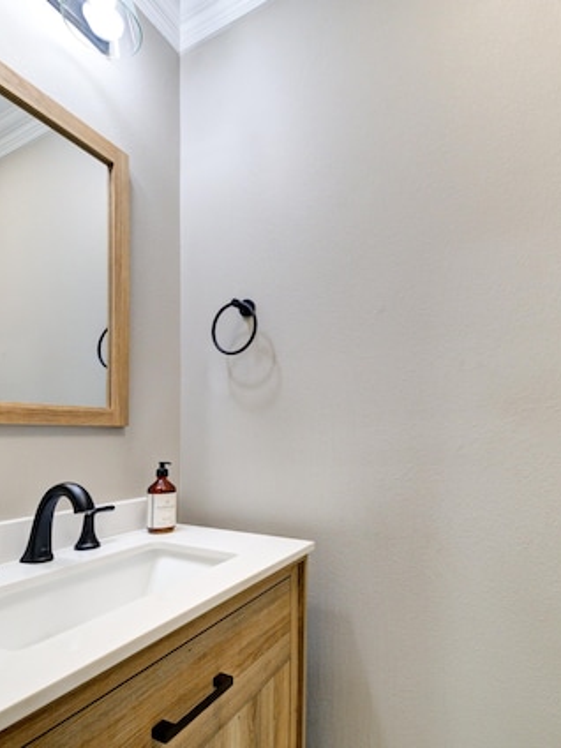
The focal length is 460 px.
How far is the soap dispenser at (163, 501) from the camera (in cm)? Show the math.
Endpoints: (162, 461), (161, 533)
Actual size ≈ 19.2 cm
Size in the image = √((162 - 161)² + (533 - 461)²) = 72 px
Distance = focal length × actual size / size in the image = 460 × 19.2 / 72 = 122.7 cm
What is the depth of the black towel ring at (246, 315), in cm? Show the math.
Endpoints: (234, 298), (234, 356)
Actual size ≈ 17.2 cm
Size in the image = 356 - 298 = 58 px
Distance = focal length × actual size / size in the image = 460 × 17.2 / 58 = 136.4 cm
